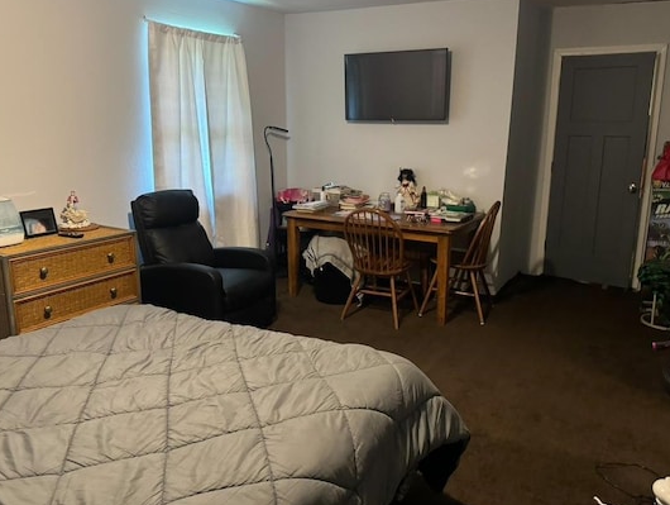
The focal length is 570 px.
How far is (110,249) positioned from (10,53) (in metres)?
1.20

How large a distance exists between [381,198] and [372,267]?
0.99 meters

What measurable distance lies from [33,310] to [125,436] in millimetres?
1626

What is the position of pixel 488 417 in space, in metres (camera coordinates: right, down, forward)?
(0.79, 0.85, 2.88)

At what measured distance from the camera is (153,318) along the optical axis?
2.37m

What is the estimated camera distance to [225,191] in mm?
4803

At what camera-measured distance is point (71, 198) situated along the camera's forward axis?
3.36 meters

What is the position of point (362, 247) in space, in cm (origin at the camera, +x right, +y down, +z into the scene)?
(21, -4, 429)

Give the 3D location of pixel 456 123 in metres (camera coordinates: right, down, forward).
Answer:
(1.02, -1.08, 4.71)

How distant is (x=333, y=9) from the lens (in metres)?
5.02

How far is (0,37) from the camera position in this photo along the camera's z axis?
3.10 meters

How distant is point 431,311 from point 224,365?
2786mm

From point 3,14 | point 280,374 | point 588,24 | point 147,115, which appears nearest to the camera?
point 280,374

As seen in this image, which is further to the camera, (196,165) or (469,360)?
(196,165)

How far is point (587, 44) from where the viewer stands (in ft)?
15.9

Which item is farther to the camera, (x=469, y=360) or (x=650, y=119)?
(x=650, y=119)

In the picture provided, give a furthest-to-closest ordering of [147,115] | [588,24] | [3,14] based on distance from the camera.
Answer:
[588,24], [147,115], [3,14]

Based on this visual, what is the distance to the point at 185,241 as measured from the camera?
13.2 feet

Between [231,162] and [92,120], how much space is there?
132 cm

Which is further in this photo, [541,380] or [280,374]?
[541,380]

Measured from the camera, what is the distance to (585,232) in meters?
5.16

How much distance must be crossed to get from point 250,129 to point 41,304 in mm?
2532

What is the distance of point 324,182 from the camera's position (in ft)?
18.0
